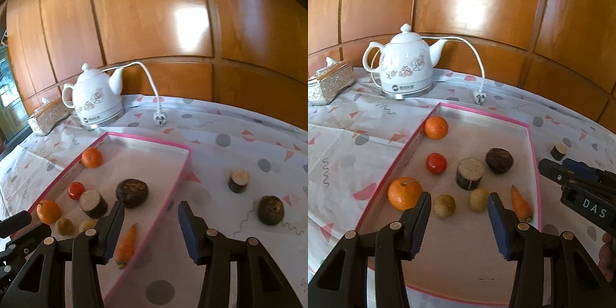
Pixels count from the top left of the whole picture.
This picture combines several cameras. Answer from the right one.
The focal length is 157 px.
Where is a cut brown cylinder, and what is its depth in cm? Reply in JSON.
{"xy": [469, 173], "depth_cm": 19.0}
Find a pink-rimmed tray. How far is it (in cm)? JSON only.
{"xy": [533, 155], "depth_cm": 22.8}
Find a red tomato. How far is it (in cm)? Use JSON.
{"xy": [436, 163], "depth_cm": 20.2}
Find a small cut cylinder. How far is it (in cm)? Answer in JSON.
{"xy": [558, 151], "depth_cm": 27.3}
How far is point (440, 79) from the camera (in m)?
0.45
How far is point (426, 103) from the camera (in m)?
0.34
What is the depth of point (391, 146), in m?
0.24
